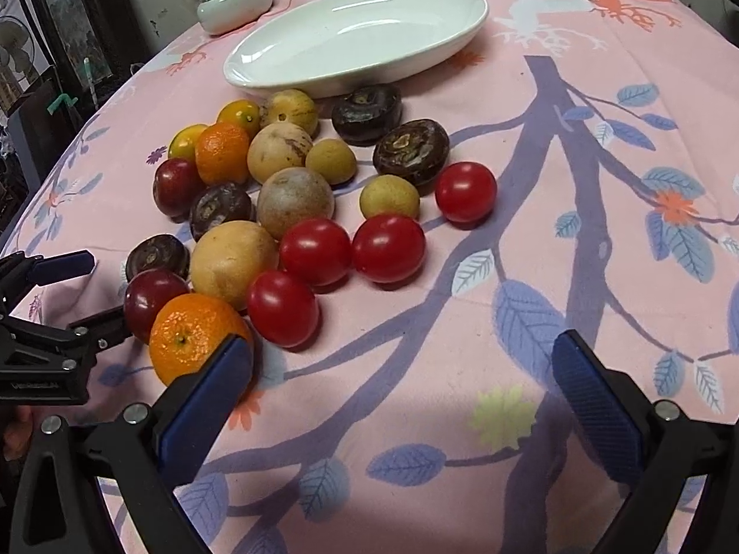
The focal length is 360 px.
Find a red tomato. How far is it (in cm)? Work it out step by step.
Pixel: (386, 242)
Edge pixels: (352, 249), (425, 249)
Size in the image = 425 - 352 = 73 px
True size ≈ 3.0 cm
Distance = focal length · true size / size in the image = 360 · 3.0 / 73 = 14.8 cm
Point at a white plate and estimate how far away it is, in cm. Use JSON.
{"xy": [373, 35], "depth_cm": 32.9}
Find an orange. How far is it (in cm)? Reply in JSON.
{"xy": [190, 324], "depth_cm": 11.8}
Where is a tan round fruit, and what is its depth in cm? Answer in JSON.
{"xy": [236, 249], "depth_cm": 14.8}
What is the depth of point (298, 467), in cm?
11.1
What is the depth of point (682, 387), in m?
0.100
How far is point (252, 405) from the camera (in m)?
0.131
